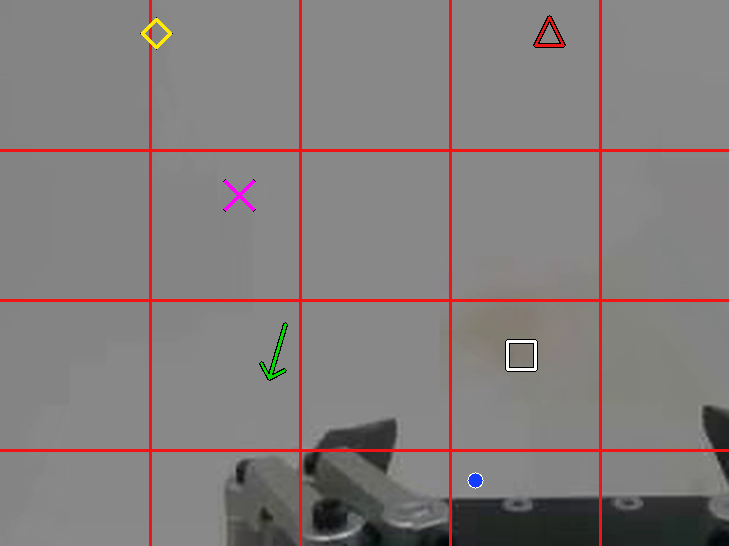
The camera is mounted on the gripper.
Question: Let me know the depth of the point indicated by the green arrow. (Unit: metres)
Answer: 0.683

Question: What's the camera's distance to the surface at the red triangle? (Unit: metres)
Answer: 0.682

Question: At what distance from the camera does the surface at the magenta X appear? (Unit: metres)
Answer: 0.693

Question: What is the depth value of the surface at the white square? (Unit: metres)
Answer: 0.674

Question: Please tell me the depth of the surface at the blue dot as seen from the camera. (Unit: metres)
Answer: 0.673

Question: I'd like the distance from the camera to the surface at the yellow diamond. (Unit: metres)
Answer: 0.716

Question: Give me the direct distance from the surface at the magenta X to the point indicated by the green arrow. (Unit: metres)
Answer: 0.159

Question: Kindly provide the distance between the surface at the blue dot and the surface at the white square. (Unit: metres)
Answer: 0.117

